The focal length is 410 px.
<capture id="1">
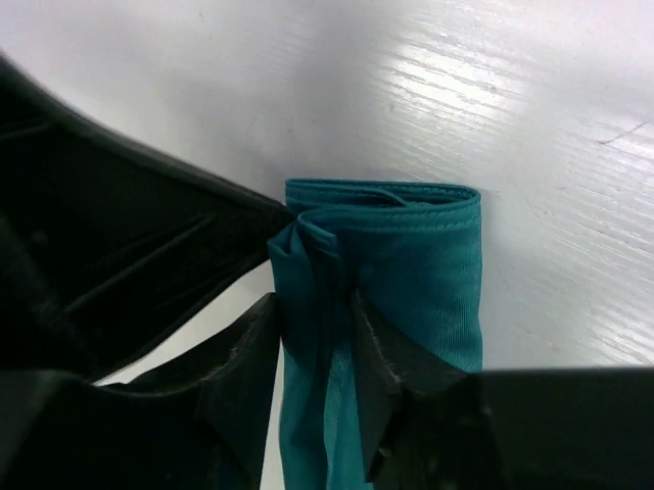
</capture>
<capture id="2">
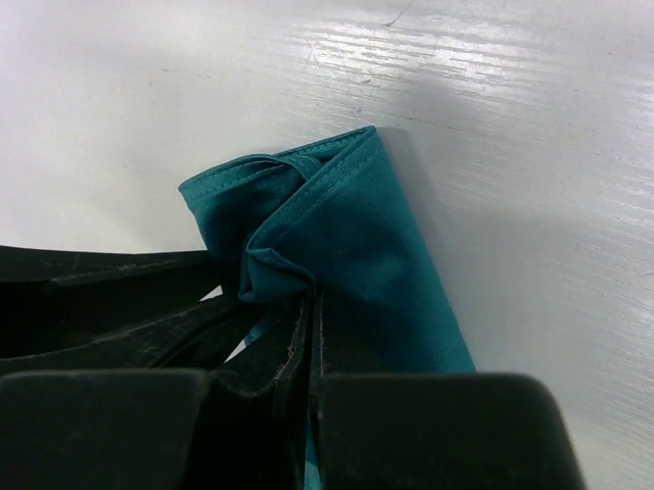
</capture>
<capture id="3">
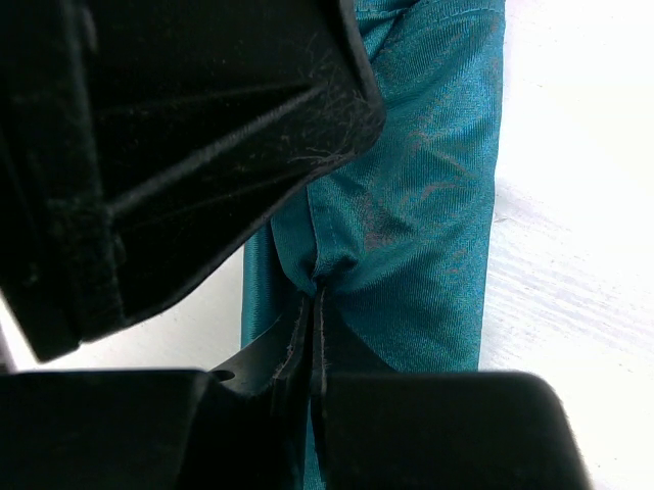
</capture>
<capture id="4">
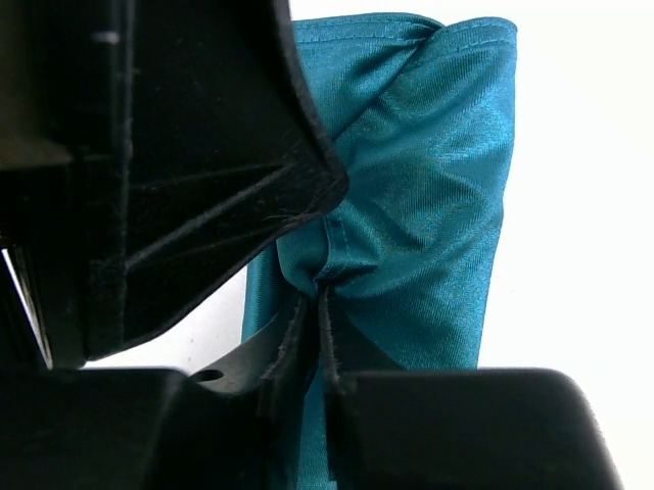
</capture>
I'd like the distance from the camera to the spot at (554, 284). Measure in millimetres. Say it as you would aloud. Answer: one hundred thirty-three millimetres
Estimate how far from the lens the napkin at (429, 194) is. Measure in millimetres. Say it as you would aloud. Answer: one hundred twenty-three millimetres
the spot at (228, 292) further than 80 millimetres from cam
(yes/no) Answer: yes
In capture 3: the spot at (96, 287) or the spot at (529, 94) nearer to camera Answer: the spot at (96, 287)
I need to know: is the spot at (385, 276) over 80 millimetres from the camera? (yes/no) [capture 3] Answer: yes
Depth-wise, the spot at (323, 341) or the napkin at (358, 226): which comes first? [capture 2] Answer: the spot at (323, 341)
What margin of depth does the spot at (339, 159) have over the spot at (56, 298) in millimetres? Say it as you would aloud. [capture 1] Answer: sixty-eight millimetres
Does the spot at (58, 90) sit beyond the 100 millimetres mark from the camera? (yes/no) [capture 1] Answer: yes
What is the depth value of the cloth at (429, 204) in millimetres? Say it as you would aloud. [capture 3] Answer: one hundred twenty-five millimetres
